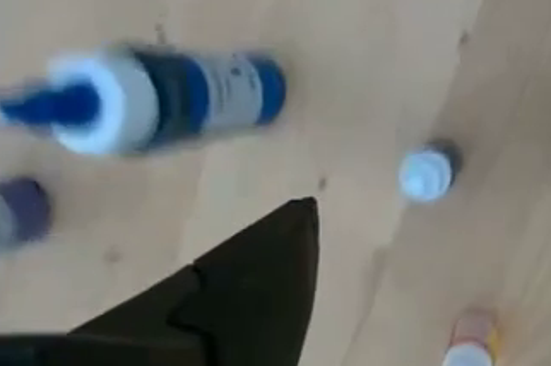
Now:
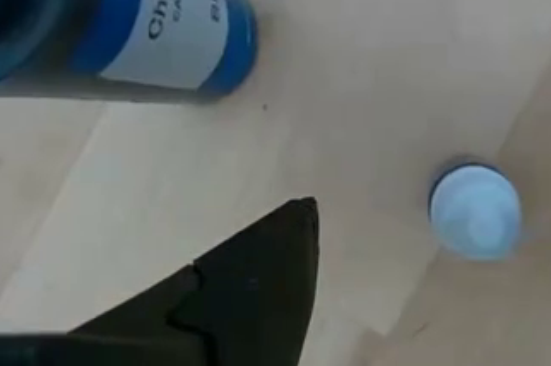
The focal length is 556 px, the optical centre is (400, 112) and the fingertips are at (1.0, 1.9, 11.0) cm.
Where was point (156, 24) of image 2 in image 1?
[219, 106]
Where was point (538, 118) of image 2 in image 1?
[456, 104]
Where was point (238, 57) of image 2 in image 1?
[273, 101]
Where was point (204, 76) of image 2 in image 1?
[255, 118]
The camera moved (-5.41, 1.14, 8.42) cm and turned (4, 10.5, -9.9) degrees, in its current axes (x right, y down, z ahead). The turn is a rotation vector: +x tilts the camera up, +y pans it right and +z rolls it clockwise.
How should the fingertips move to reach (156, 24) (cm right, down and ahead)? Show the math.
Match in image 1: (219, 106)
Lens distortion: small
With the camera's turn undone = (219, 106) rotated by (-4, -10.5, 9.9) degrees = (99, 103)
Shift in y = 103 - 24 = 79 px
Pixels from centre = 103 - 112 = -9 px
Depth = (focal length * move down - pixels from centre * move ahead) / shift = (556 * 1.14 - (-9) * 8.42) / 79 = (633.84 - (-75.78)) / 79 = 709.62 / 79 = 9.0 cm
Right of the camera = (x - centre x) * depth / focal length = (156 - 400) * 9.0 / 556 = -3.9 cm
Down from the camera = (y - centre y) * depth / focal length = (24 - 112) * 9.0 / 556 = -1.4 cm
Offset = (right, down, depth) - fingertips = (-3.9, -1.4, 9.0) - (1.0, 1.9, 11.0) = (-4.9, -3.3, -2.0) cm
Between the fingers? no
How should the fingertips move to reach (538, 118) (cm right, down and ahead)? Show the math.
Match in image 1: (456, 104)
Lens distortion: small
With the camera's turn undone = (456, 104) rotated by (-4, -10.5, 9.9) degrees = (351, 144)
Shift in x = 351 - 538 = -187 px
Pixels from centre = 351 - 400 = -49 px
Depth = (focal length * move right - pixels from centre * move ahead) / shift = (556 * (-5.41) - (-49) * 8.42) / (-187) = (-3007.96 - (-412.58)) / (-187) = -2595.38 / (-187) = 13.9 cm
Right of the camera = (x - centre x) * depth / focal length = (538 - 400) * 13.9 / 556 = 3.5 cm
Down from the camera = (y - centre y) * depth / focal length = (118 - 112) * 13.9 / 556 = 0.2 cm
Offset = (right, down, depth) - fingertips = (3.5, 0.2, 13.9) - (1.0, 1.9, 11.0) = (2.5, -1.7, 2.9) cm
Between the fingers? no
